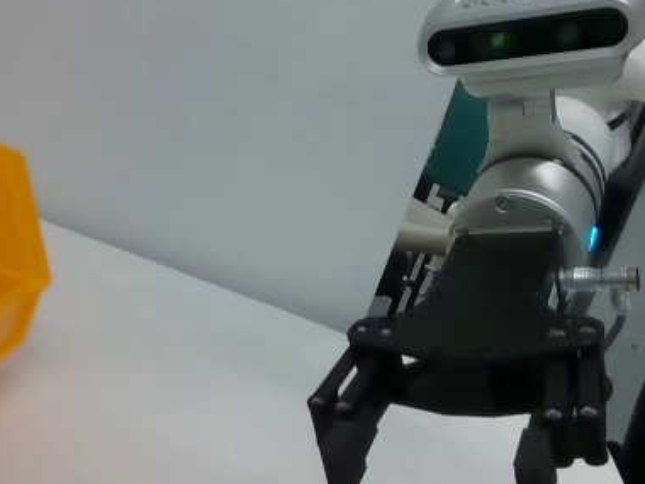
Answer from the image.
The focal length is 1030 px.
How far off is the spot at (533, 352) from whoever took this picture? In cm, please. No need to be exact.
Depth: 42cm.
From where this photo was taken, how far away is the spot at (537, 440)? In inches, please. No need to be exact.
I'd estimate 16in.
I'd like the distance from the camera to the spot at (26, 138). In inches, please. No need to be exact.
The spot at (26, 138) sits about 33in away.
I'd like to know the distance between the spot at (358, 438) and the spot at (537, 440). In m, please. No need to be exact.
The distance is about 0.08m.
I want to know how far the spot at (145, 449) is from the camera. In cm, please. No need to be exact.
I'd estimate 54cm.
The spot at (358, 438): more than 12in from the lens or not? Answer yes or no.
yes
